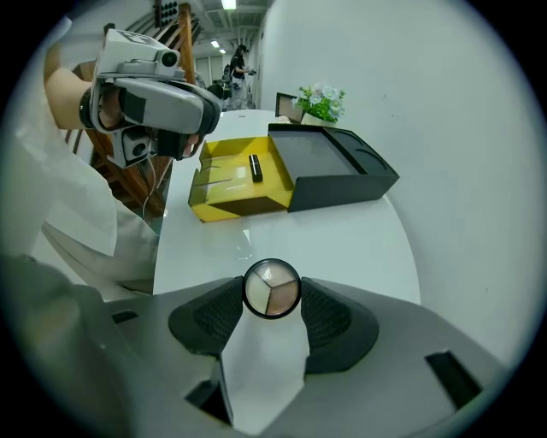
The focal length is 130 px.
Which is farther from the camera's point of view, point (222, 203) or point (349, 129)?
point (349, 129)

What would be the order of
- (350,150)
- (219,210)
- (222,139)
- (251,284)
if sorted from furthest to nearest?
(222,139)
(350,150)
(219,210)
(251,284)

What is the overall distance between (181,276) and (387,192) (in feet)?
1.628

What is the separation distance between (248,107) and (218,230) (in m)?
3.632

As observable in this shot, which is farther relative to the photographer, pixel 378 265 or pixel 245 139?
pixel 245 139

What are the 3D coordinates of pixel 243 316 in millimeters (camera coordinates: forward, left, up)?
(141, 38, -130)

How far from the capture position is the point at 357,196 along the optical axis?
237mm

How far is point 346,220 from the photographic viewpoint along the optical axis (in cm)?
23.3

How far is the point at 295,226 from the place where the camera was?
218mm

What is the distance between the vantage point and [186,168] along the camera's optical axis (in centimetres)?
28.2

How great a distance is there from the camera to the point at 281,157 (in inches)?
8.70

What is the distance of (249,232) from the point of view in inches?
8.10

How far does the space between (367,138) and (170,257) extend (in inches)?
22.96

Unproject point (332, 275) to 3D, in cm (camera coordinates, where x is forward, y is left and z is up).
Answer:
(17.7, -9.0, -9.1)

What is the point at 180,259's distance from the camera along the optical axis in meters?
0.170

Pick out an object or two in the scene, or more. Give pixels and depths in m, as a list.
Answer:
- slim dark makeup stick [254,167]: 0.255 m
- white table [343,245]: 0.205 m
- round makeup compact [271,289]: 0.092 m
- yellow box [234,180]: 0.259 m

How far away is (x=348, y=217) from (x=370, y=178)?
8.6 centimetres

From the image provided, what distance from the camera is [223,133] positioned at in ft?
1.281
